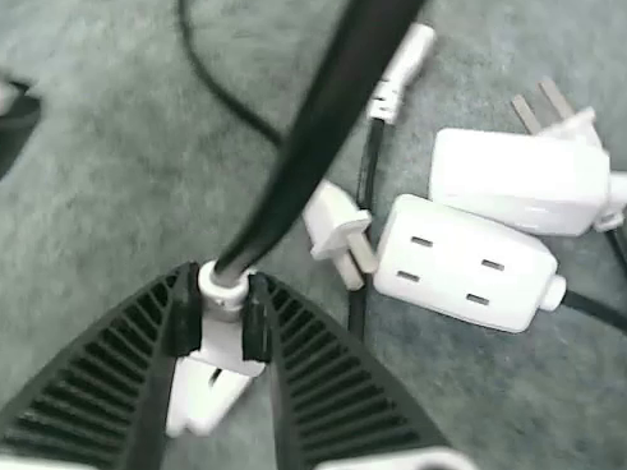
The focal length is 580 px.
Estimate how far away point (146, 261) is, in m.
0.211
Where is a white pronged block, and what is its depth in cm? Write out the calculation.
Position in the image: (524, 180)
Opposite edges: (518, 229), (542, 132)
Size in the image = √((542 − 518)² + (229 − 132)²) = 100 px
Physical size ≈ 3.2 cm
Distance = focal length × physical size / size in the image = 580 × 3.2 / 100 = 18.6 cm
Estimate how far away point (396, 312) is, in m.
0.198
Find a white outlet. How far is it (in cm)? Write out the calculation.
Position in the image: (466, 262)
Opposite edges: (381, 238), (560, 298)
Size in the image = √((560 − 381)² + (298 − 238)²) = 189 px
Physical size ≈ 5.7 cm
Distance = focal length × physical size / size in the image = 580 × 5.7 / 189 = 17.5 cm
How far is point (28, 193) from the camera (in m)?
0.221
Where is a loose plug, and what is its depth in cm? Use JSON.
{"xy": [332, 221], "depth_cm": 19.3}
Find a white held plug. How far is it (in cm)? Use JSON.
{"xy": [208, 377], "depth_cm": 19.0}
